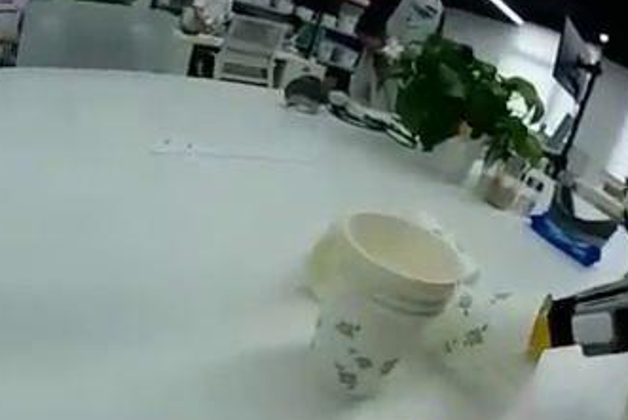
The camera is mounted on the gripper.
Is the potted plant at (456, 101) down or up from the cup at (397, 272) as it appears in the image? up
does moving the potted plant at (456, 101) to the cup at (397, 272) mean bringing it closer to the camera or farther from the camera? closer
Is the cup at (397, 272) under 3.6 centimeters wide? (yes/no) no
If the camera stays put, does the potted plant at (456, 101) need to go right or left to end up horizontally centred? left
